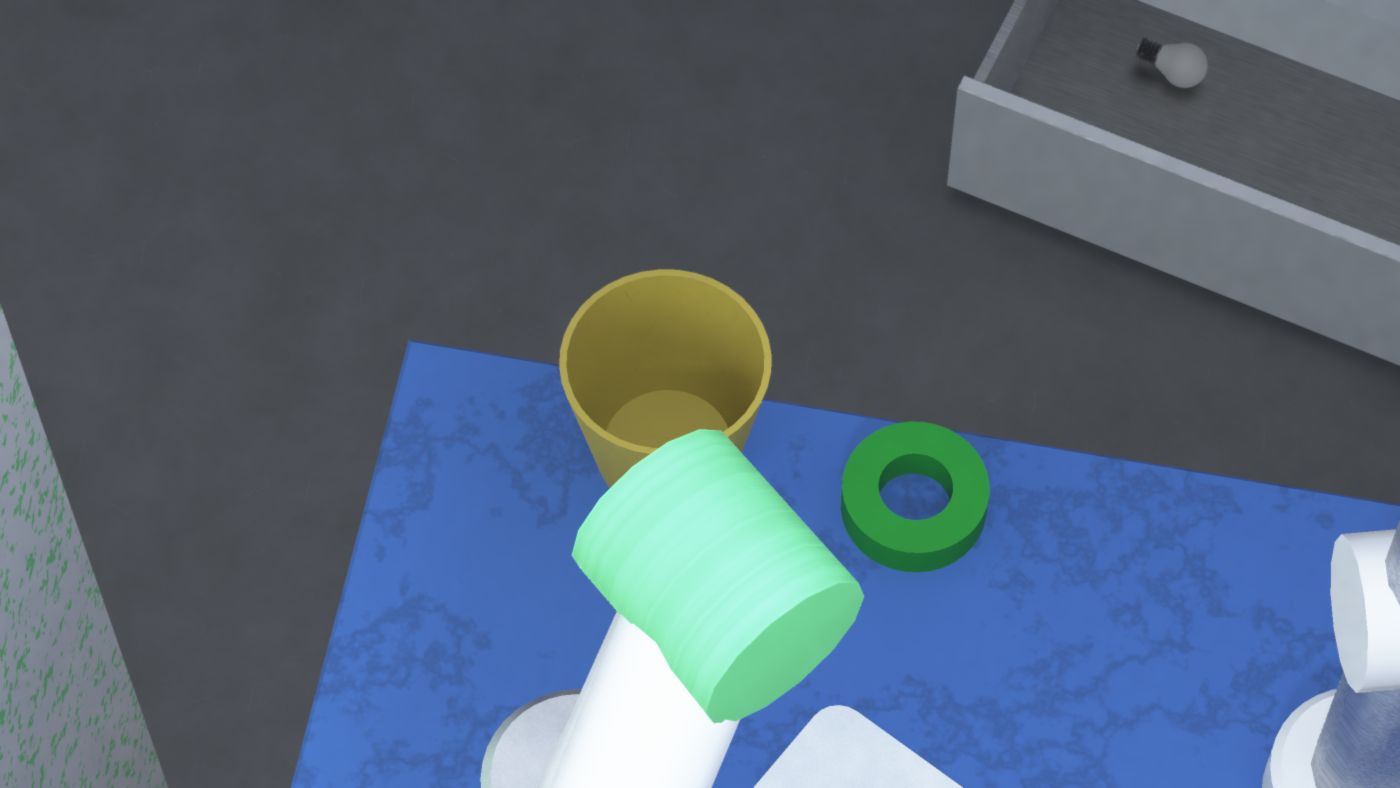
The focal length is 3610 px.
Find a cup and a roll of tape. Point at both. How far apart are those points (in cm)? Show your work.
Cup: at (662, 365), depth ~ 157.5 cm
Roll of tape: at (928, 460), depth ~ 155.9 cm
Offset across the image ~ 12.2 cm
Depth offset = 157.5 - 155.9 = 1.6 cm
Distance = sqrt(offset across the image**2 + depth offset**2) = sqrt(12.2**2 + 1.6**2) = 12.3 cm
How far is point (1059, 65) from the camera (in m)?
2.69
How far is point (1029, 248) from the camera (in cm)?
262.3
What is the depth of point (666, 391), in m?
1.59
